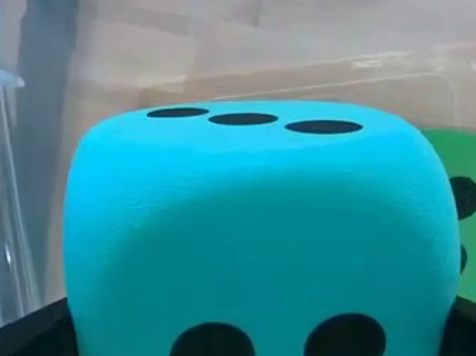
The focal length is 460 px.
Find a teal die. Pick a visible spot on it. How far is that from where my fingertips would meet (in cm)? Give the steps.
Where the fingertips would meet: at (263, 307), depth ≈ 11.0 cm
Teal die: at (250, 280), depth ≈ 8.0 cm
Forward = object depth − fingertip depth = 8.0 − 11.0 = -3.0 cm
Right of the fingertips ≈ -0.5 cm
Down from the fingertips ≈ -1.0 cm
Straight-line distance = √(forward² + right² + down²) = √((-3.0)² + (-0.5)² + (-1.0)²) = 3.2 cm
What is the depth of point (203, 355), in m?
0.084
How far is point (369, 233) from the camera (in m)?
0.080
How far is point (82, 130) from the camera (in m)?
0.262
